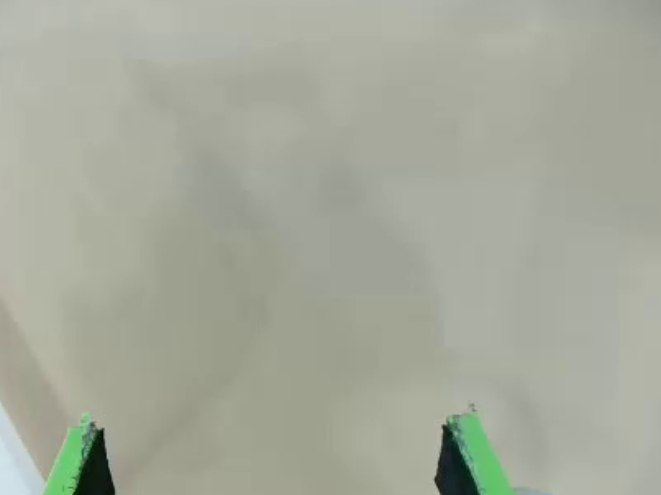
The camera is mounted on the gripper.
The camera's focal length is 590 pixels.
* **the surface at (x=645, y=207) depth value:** 25 cm.
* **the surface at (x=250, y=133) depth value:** 26 cm.
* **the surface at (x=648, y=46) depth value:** 26 cm.
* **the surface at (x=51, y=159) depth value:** 26 cm.
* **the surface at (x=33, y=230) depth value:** 25 cm.
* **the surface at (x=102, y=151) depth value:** 26 cm.
